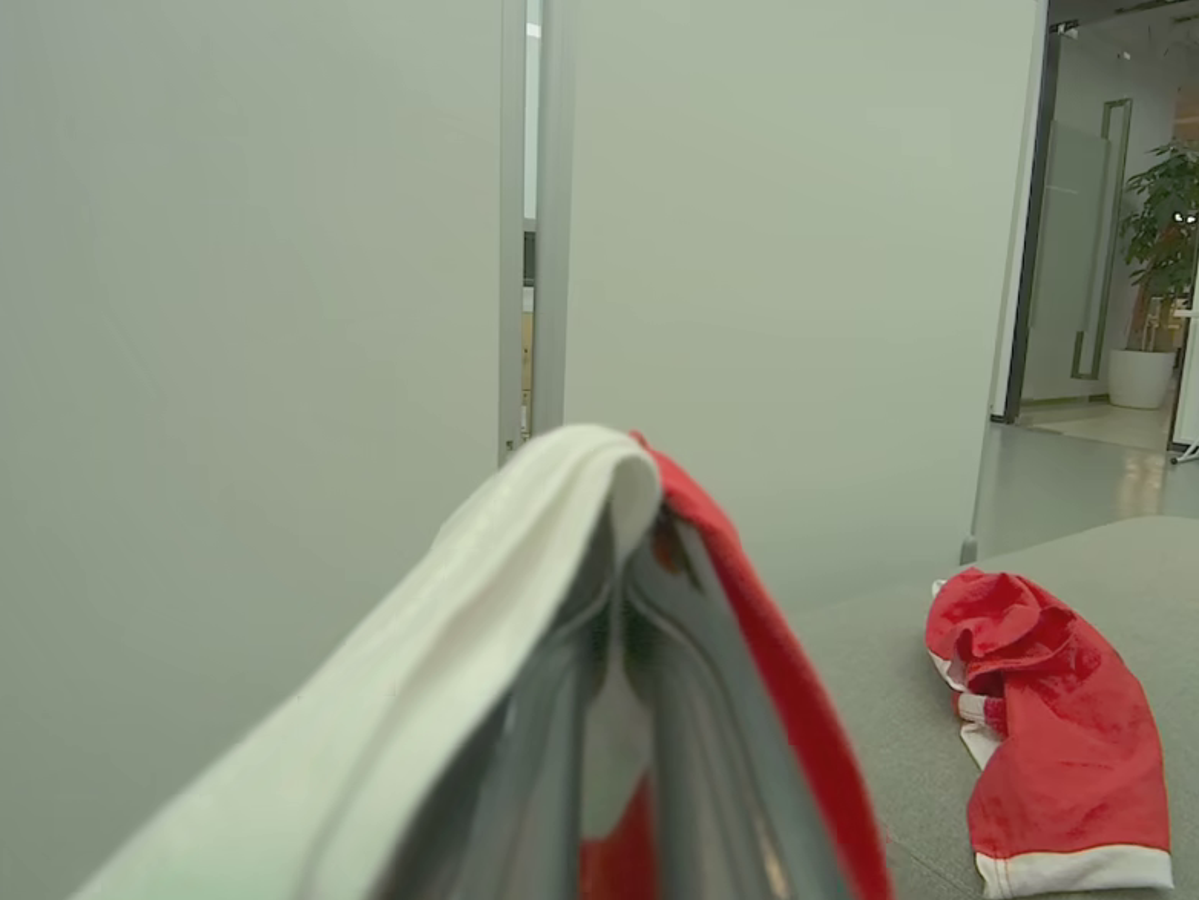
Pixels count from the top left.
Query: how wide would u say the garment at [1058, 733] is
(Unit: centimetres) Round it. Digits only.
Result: 13
